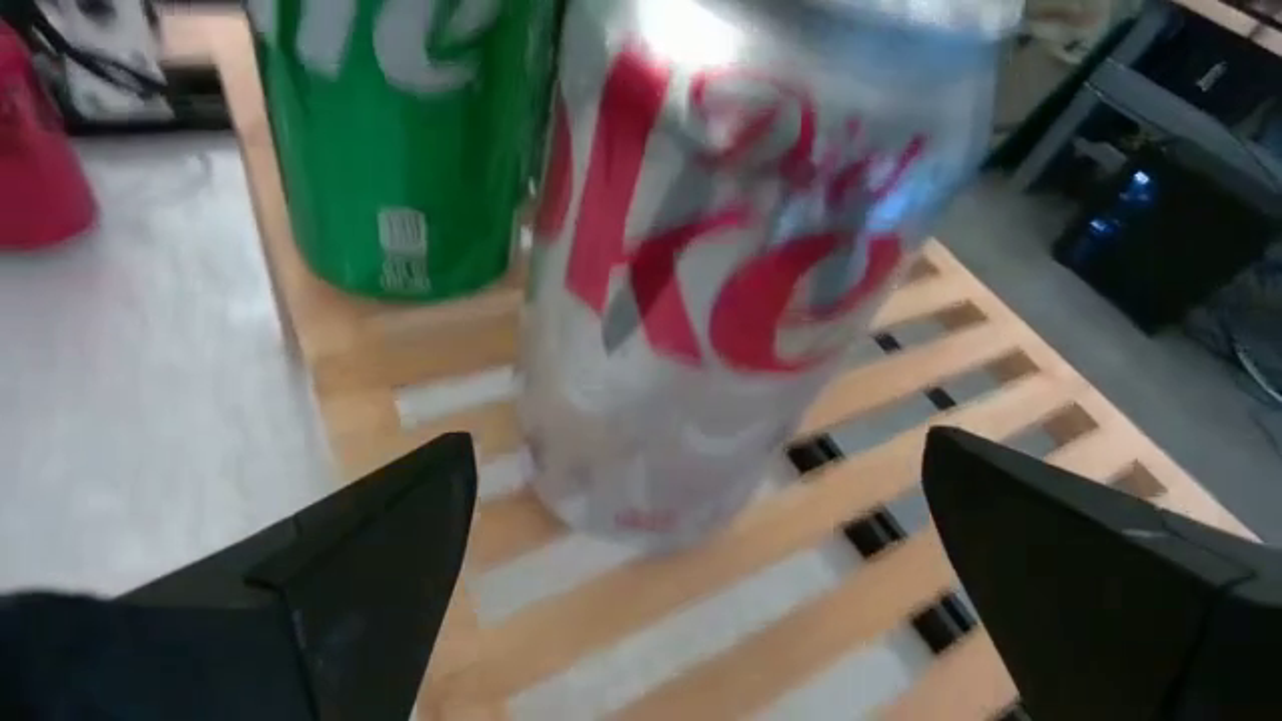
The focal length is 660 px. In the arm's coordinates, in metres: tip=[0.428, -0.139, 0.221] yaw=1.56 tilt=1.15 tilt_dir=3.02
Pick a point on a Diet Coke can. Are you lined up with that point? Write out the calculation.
Diet Coke can: pixel (772, 123)
Spot straight below the gripper: (627, 608)
Error right in the picture ≈ -0.006 m, after correcting for the viewing angle (in raw pixels, the point is right of the landing spot)
Error up in the picture ≈ 0.013 m
Picture right, in the arm's axes = (cos(yaw), sin(yaw)) = (cos(1.56), sin(1.56)) = (0.011, 1.000)
Picture up, in the arm's axes = (-sin(yaw), cos(yaw)) = (-1.000, 0.011)
Move = error right * picture right + error up * picture up = -0.006 * (0.011, 1.000) + 0.013 * (-1.000, 0.011) = (-0.013, -0.006) m
Target = tip + move = (0.428, -0.139) + (-0.013, -0.006) = (0.415, -0.145) m
Distance to move = sqrt((-0.013)^2 + (-0.006)^2) = 0.014 m
Lined up (within 0.02 m)? 0.014 < 0.02, so yes
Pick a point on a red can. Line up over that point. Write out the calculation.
Red can: pixel (47, 197)
Spot straight below the gripper: (627, 608)
Error right in the picture ≈ -0.294 m
Error up in the picture ≈ 0.237 m
Picture right, in the arm's axes = (cos(yaw), sin(yaw)) = (cos(1.56), sin(1.56)) = (0.011, 1.000)
Picture up, in the arm's axes = (-sin(yaw), cos(yaw)) = (-1.000, 0.011)
Move = error right * picture right + error up * picture up = -0.294 * (0.011, 1.000) + 0.237 * (-1.000, 0.011) = (-0.240, -0.291) m
Target = tip + move = (0.428, -0.139) + (-0.240, -0.291) = (0.188, -0.430) m
Distance to move = sqrt((-0.240)^2 + (-0.291)^2) = 0.377 m
Lined up to begin with (within 0.02 m)? 0.377 >= 0.02, so no
